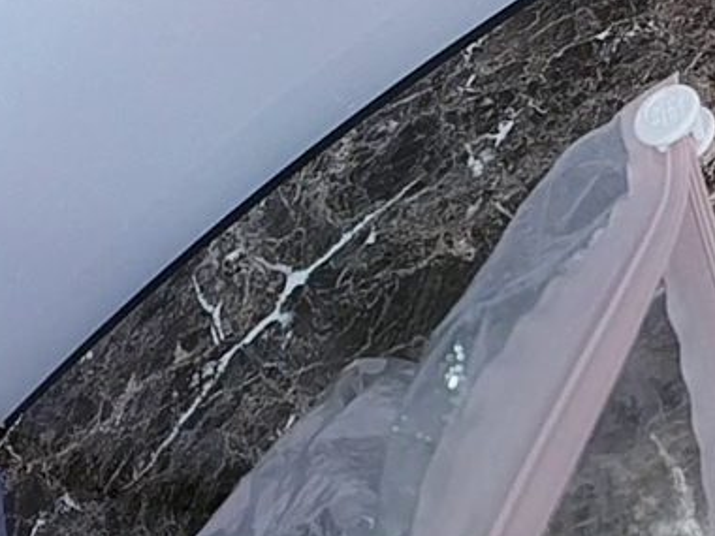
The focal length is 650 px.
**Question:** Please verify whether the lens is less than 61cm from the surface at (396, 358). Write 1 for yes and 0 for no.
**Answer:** 1

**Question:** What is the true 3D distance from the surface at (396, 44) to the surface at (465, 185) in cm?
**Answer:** 14.0

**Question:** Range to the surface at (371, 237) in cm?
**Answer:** 40.1

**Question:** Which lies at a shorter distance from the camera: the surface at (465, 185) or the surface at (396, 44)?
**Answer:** surface at (465, 185)

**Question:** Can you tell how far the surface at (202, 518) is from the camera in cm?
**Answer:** 37.4

